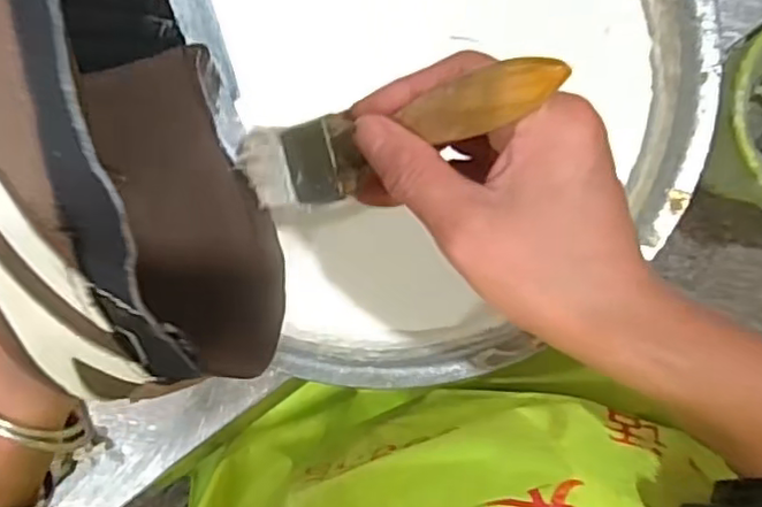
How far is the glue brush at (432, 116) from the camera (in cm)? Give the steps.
Edge pixels: (243, 170), (570, 76)
True size across the view: about 12.7 cm
Size in the image = sqrt((570 - 243)^2 + (170 - 76)^2) = 340 px
Focal length: about 720 px
Distance from the camera = focal length * true size / size in the image = 720 * 12.7 / 340 = 26.9 cm
